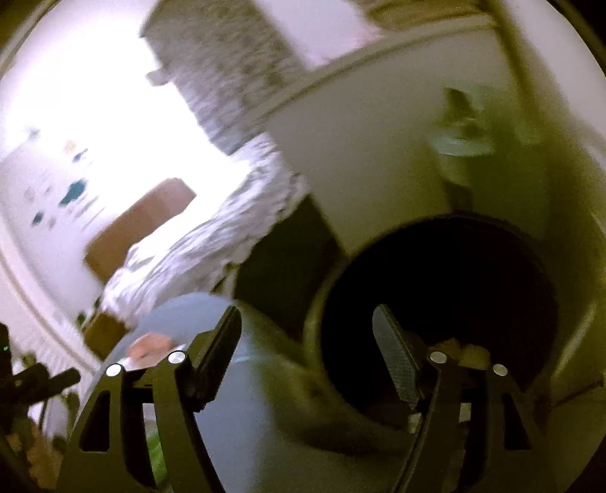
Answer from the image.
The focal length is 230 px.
Of the dark bin @ <439, 303> and the spot at pixel <292, 224>, the one with the larger depth is the spot at pixel <292, 224>.
In this image, the depth of the spot at pixel <361, 119> is roughly 39 centimetres.
The z-distance from the camera to the spot at pixel <195, 320> is 29 centimetres.
The distance between the lens and the spot at pixel <184, 214> is 217 centimetres.
